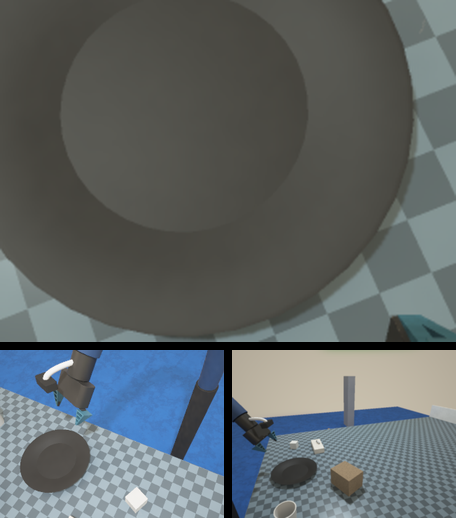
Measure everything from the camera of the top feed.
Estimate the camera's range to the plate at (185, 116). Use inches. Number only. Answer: 11.0
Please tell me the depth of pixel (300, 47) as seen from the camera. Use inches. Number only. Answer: 11.2
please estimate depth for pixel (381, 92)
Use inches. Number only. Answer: 10.6
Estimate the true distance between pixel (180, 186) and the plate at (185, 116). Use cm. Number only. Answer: 4.0
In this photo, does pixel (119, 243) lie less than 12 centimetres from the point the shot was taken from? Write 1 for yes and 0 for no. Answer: 0
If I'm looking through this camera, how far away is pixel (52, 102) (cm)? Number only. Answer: 27.8
